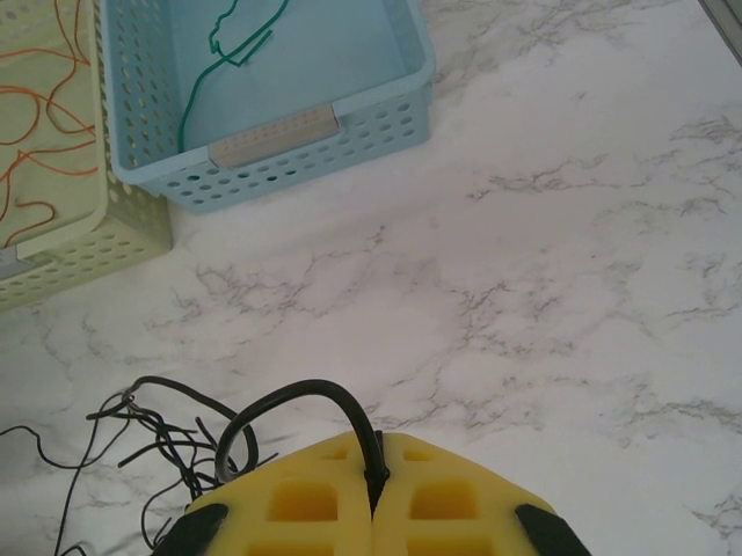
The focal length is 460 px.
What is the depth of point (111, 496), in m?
0.314
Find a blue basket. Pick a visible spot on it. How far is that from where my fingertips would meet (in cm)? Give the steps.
Where the fingertips would meet: at (373, 455), depth ≈ 9.3 cm
Blue basket: at (348, 127), depth ≈ 28.9 cm
Ahead = object depth - fingertip depth = 28.9 - 9.3 = 19.6 cm
Right of the fingertips ≈ -1.5 cm
Down from the fingertips ≈ -13.3 cm
Straight-line distance = √(ahead² + right² + down²) = √(19.6² + (-1.5)² + (-13.3)²) = 23.7 cm
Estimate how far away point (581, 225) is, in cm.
30.2
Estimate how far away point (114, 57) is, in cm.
31.5
